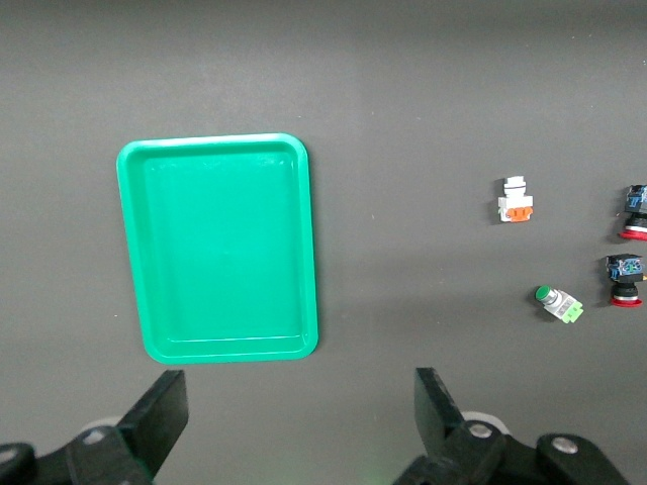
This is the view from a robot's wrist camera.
Query: the depth at the spot at (249, 211)?
A: 89 cm
B: 57 cm
Result: B
Query: what depth is the spot at (459, 160) at
A: 107 cm
B: 56 cm
C: 206 cm
Result: B
Query: I'm trying to figure out if the spot at (69, 108) or the spot at (212, 447) is closer to the camera. Which?
A: the spot at (212, 447)
B: the spot at (69, 108)
Result: B
Query: Say whether the spot at (312, 307) is located less than 90 cm from the camera that shot this.
A: No
B: Yes
Result: B
Query: Tell me the distance from the camera to the spot at (215, 286).
A: 40 cm
B: 90 cm
C: 60 cm
D: 26 cm
Result: C
Query: Are the camera and the spot at (379, 198) separated by more than 40 cm?
A: Yes
B: No
Result: A
